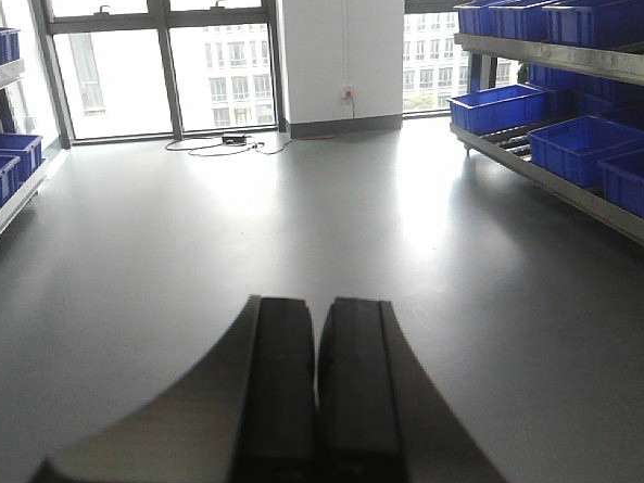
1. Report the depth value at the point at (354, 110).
401.4cm.
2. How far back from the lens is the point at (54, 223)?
267.9cm.
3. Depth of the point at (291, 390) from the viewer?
9.2cm.
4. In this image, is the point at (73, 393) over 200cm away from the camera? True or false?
False.
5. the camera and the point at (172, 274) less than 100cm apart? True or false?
False.
